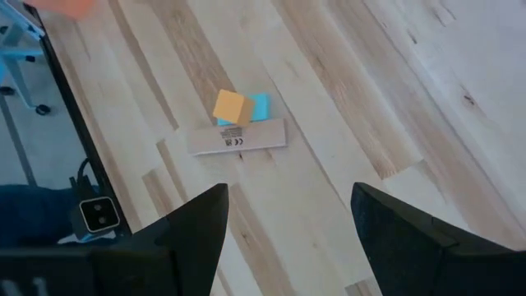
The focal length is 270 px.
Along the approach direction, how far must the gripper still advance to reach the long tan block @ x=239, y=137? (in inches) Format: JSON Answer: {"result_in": 7.6}
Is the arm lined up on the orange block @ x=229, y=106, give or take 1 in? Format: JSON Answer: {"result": false}
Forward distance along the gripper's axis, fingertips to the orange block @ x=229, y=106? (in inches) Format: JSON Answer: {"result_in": 6.9}
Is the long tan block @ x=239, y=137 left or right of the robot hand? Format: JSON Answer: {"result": "left"}
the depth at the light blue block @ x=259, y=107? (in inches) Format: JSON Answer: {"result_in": 11.6}
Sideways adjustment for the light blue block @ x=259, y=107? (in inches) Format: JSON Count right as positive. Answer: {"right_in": -0.7}
